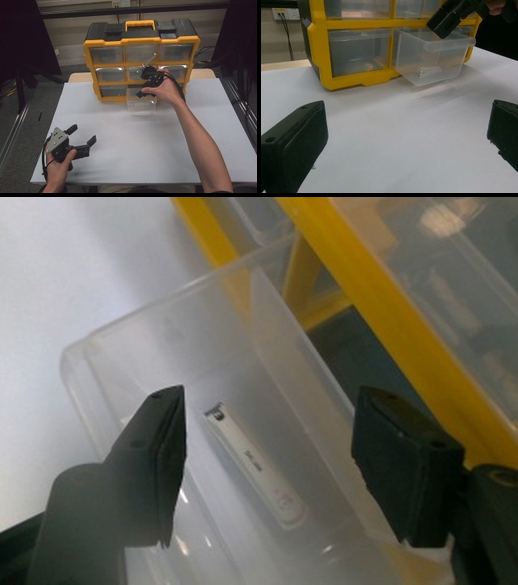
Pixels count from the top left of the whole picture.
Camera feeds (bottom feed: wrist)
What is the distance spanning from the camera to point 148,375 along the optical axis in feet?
0.71

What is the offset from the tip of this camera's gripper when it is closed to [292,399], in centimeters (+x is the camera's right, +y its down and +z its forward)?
(1.8, -0.1, 10.4)

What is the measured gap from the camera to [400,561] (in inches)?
7.11

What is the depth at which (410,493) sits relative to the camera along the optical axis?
3.01 inches

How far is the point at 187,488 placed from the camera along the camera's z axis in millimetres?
201

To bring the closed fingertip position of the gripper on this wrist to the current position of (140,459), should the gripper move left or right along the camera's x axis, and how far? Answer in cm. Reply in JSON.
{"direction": "left", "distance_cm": 2.6}

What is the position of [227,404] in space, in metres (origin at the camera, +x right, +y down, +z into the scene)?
(-0.020, 0.008, 0.216)

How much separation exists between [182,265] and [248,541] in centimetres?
18.5

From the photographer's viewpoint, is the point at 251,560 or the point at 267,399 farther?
the point at 267,399

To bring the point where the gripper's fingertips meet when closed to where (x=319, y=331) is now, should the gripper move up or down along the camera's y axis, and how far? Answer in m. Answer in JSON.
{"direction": "up", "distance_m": 0.043}

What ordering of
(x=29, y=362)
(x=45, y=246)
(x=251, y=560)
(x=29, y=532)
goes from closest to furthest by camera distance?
1. (x=29, y=532)
2. (x=251, y=560)
3. (x=29, y=362)
4. (x=45, y=246)

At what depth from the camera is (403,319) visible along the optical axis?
0.343 ft

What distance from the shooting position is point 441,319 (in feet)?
0.34

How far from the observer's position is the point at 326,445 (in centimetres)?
20.6

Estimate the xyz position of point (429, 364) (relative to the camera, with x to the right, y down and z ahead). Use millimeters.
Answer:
(48, -8, 102)

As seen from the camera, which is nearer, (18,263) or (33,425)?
(33,425)

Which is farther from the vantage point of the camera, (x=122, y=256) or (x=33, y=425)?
(x=122, y=256)

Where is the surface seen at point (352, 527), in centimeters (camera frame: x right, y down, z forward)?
(5.2, 7.7, 20.0)

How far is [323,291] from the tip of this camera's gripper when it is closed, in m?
0.10

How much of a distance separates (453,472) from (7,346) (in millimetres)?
256

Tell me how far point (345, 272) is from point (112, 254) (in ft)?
0.64

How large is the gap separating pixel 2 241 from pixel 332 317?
9.46 inches

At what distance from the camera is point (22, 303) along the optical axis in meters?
0.23

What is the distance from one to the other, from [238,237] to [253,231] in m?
0.07

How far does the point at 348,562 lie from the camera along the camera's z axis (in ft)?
0.64

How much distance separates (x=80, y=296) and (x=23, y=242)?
0.212 ft

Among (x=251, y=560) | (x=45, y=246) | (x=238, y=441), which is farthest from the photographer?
(x=45, y=246)
